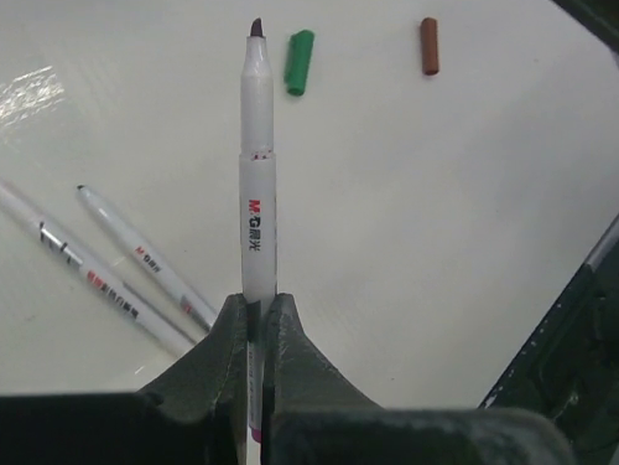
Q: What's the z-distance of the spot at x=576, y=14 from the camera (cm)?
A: Roughly 12.0 centimeters
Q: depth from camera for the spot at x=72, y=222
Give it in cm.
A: Roughly 21.6 centimeters
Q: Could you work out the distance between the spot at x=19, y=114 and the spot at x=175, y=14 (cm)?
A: Roughly 10.1 centimeters
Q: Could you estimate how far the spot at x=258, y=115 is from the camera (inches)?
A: Roughly 4.7 inches
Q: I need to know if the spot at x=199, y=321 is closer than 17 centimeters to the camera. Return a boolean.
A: False
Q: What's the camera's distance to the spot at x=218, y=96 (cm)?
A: Roughly 26.6 centimeters
